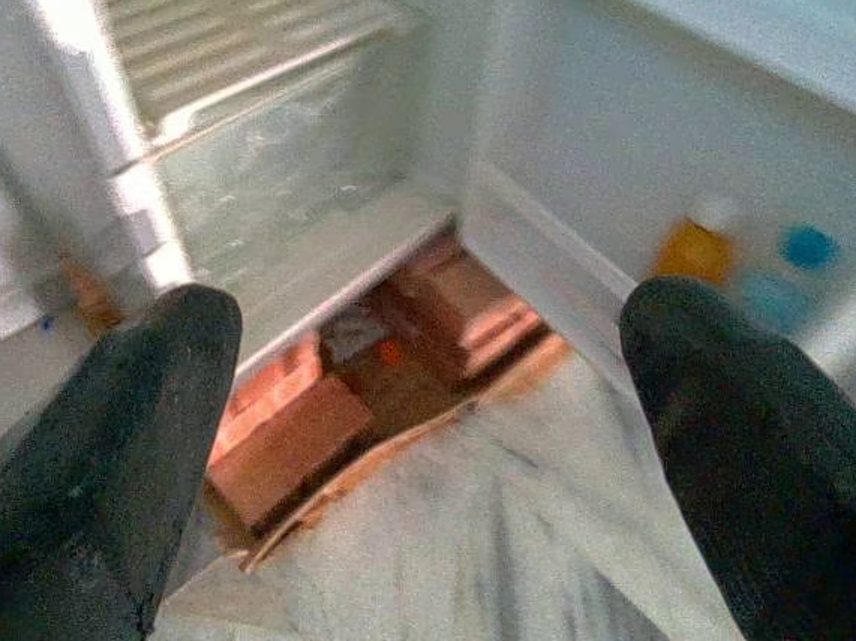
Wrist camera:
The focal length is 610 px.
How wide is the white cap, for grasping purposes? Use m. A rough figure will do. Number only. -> 0.03
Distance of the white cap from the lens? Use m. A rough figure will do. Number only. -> 0.42
